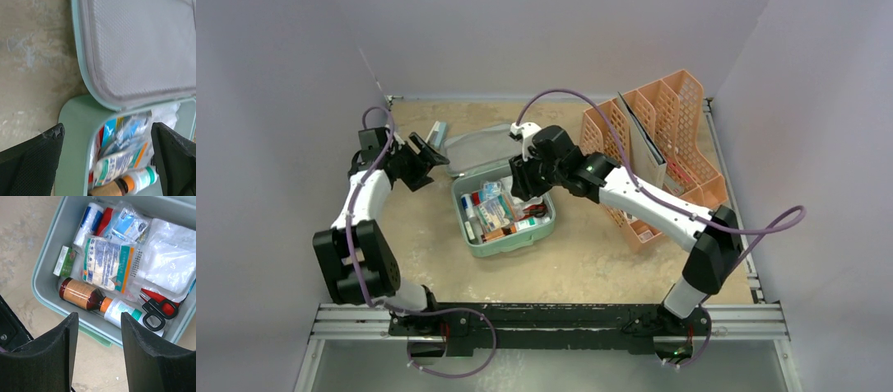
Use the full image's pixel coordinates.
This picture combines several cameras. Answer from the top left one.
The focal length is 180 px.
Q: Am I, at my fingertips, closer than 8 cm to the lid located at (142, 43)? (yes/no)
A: no
